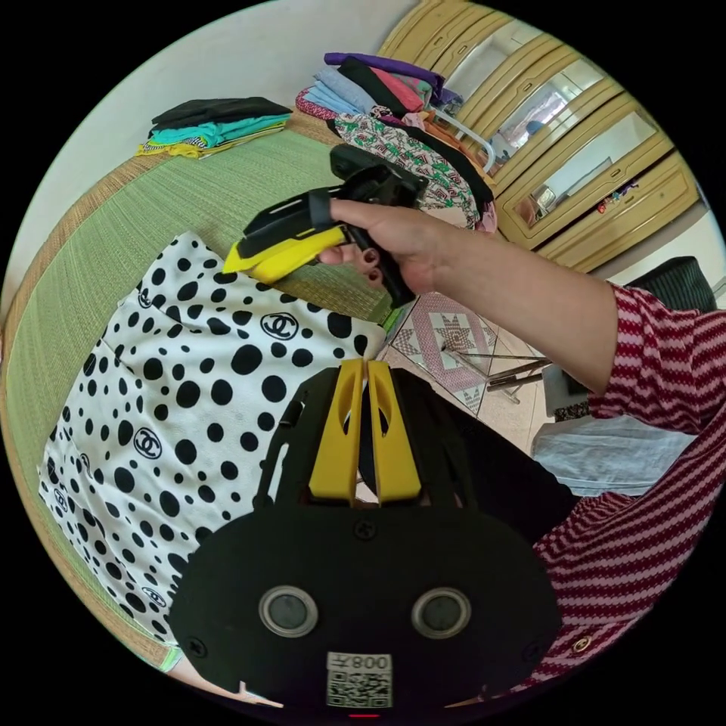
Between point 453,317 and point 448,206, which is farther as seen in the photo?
point 453,317

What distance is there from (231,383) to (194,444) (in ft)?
0.301

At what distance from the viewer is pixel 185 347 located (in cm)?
21.1

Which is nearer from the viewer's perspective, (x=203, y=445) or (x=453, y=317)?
(x=203, y=445)

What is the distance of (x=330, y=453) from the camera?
0.072 m

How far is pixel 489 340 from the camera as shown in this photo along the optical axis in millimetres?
1372

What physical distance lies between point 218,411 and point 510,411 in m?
1.656

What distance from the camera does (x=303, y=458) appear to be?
0.070 meters

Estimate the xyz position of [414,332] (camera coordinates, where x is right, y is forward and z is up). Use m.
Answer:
(0.266, 1.171, 0.209)

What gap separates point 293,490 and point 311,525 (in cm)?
1.6

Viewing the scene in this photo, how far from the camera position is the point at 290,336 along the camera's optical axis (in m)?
0.237

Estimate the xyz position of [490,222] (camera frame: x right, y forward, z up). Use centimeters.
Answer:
(49.4, 64.2, 58.6)

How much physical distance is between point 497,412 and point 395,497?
59.18 inches

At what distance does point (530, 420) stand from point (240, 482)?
1920 mm

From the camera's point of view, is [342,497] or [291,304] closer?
[342,497]

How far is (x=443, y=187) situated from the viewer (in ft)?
1.651

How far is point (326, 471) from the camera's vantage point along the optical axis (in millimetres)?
67

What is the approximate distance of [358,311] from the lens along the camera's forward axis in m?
0.302

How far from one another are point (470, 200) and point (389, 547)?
2.834 ft

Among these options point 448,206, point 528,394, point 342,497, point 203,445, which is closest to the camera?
point 342,497

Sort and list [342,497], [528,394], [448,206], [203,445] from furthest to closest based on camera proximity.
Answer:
[528,394] → [448,206] → [203,445] → [342,497]

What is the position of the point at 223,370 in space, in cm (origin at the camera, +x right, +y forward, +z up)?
(-17.6, 22.4, -0.1)

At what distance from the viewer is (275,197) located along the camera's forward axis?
0.302m
